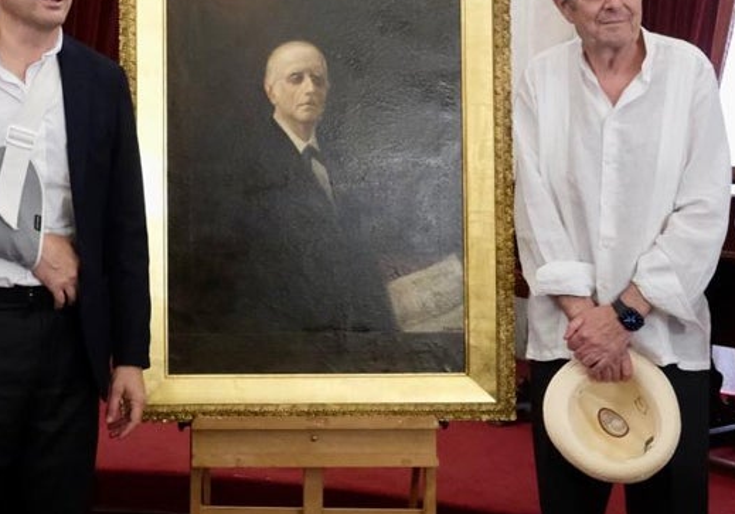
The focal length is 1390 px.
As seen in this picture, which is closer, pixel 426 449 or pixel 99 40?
pixel 426 449

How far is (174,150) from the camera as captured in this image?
2.90 metres

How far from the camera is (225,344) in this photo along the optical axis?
2.90 meters

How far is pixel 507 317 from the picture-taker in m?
2.99

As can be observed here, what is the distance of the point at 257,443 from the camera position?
116 inches

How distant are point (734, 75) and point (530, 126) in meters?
3.04

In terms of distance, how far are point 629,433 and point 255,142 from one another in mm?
990

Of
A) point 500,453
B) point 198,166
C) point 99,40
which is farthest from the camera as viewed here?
point 99,40

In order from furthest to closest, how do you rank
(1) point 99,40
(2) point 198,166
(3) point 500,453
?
1. (1) point 99,40
2. (3) point 500,453
3. (2) point 198,166

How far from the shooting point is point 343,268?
115 inches

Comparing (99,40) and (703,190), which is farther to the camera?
(99,40)

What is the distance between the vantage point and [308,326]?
2.92 m

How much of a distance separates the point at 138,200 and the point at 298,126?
407mm

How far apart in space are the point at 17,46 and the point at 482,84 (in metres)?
0.98

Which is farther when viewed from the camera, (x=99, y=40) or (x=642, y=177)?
(x=99, y=40)

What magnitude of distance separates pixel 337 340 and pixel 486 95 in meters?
0.60

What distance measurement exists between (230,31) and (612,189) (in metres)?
0.87

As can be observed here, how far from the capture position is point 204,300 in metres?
2.90

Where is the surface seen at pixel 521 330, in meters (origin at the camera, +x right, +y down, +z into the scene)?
(0.66, 0.32, 6.15)

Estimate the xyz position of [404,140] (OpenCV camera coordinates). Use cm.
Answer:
(7, -24, 296)

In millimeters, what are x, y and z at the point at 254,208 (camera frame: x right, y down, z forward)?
(-238, -101, 2916)

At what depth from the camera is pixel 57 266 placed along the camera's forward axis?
2.57 metres

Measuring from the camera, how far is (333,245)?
9.63 feet
